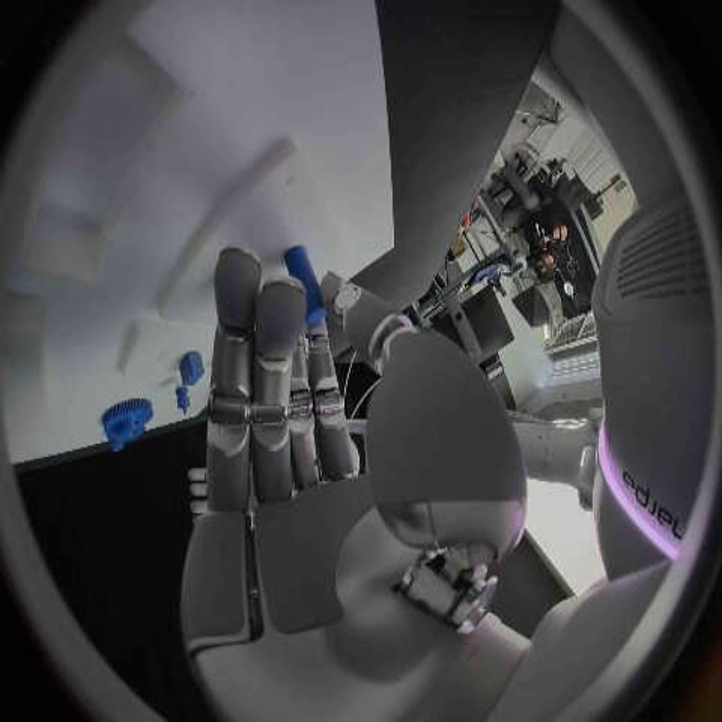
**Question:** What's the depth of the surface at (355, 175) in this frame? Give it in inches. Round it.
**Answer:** About 4 inches.

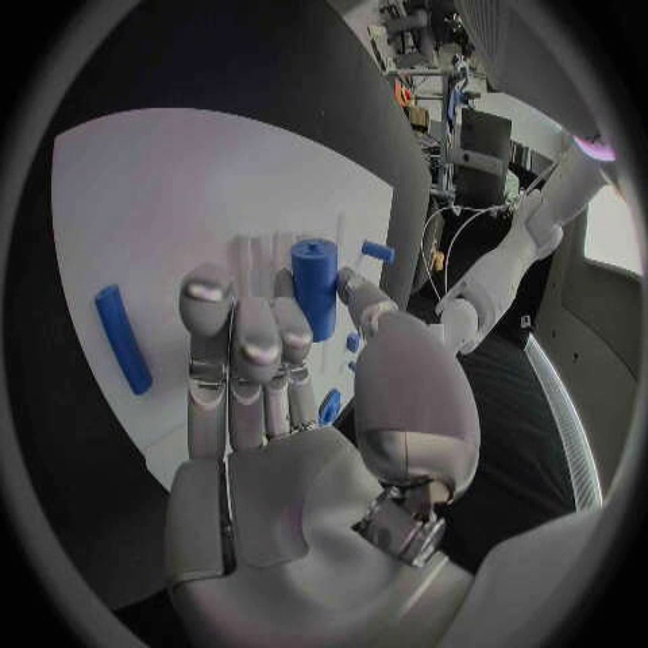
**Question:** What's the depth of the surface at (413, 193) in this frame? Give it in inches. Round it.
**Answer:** About 15 inches.

